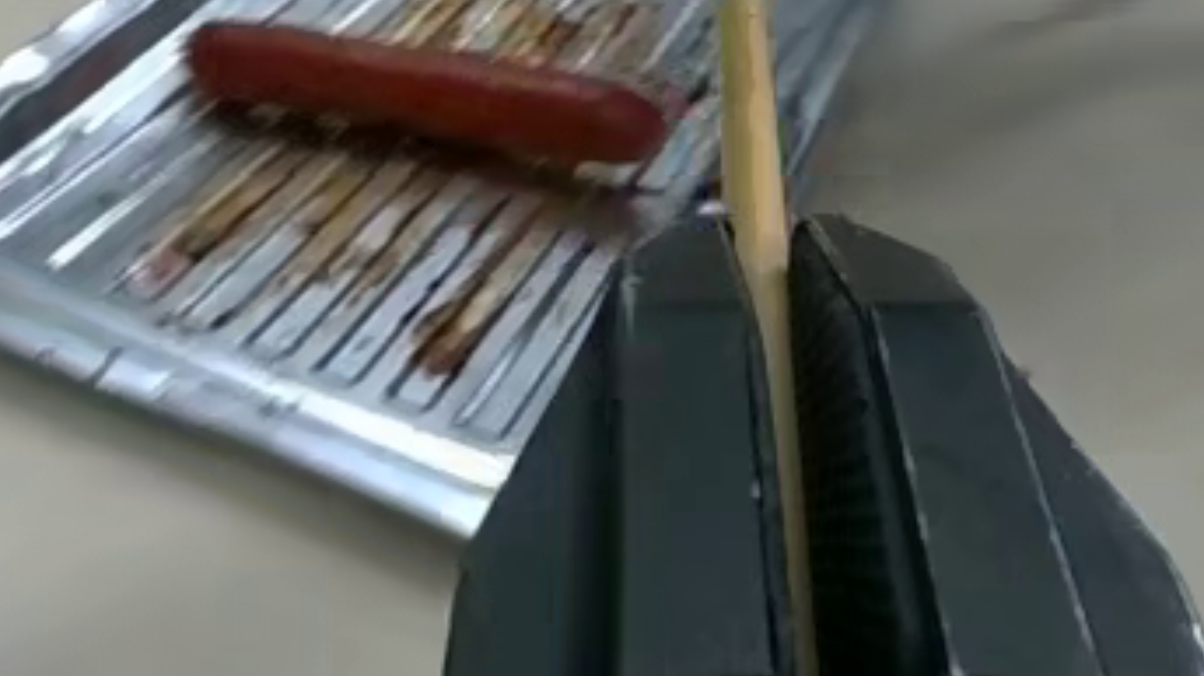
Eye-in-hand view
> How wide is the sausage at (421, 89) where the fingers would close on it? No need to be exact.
17 millimetres
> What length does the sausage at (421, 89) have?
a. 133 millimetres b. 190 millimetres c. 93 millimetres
c. 93 millimetres
